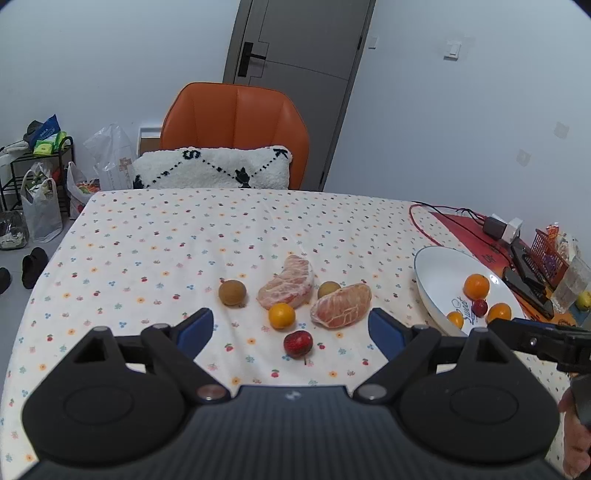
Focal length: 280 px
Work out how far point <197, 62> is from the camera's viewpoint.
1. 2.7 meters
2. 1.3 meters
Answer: 2
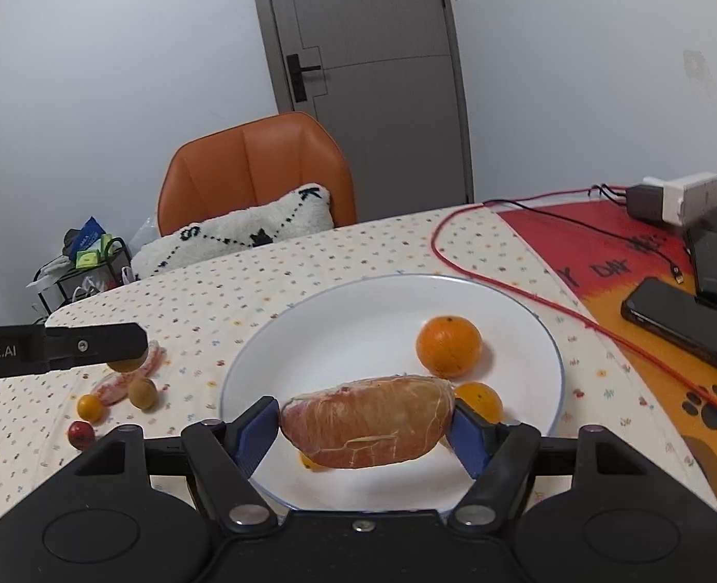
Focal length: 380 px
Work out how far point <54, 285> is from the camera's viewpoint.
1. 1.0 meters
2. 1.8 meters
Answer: 2
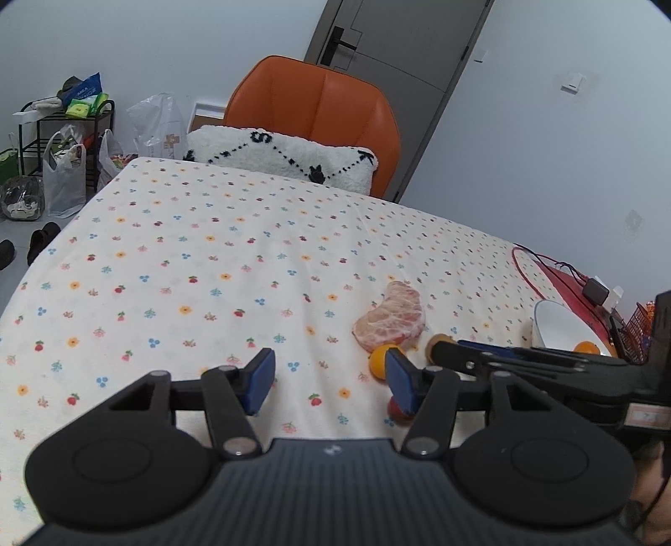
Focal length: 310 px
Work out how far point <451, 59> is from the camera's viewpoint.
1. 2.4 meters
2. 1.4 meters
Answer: 2
